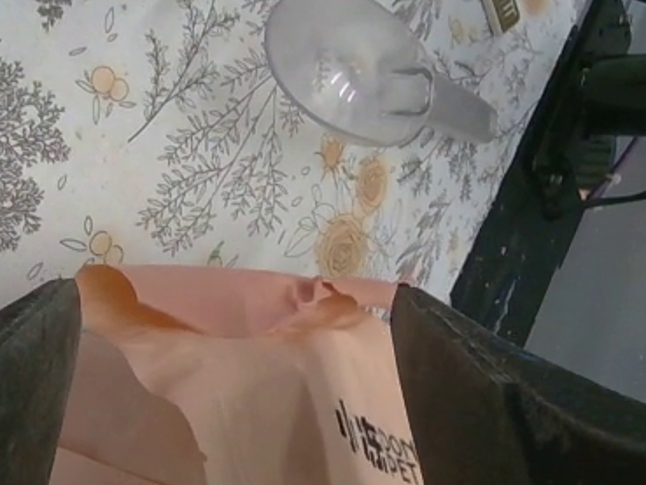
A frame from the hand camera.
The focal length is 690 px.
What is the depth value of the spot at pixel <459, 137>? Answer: ~0.434 m
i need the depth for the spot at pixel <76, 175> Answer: ~0.241 m
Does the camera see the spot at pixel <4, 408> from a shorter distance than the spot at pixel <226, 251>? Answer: Yes
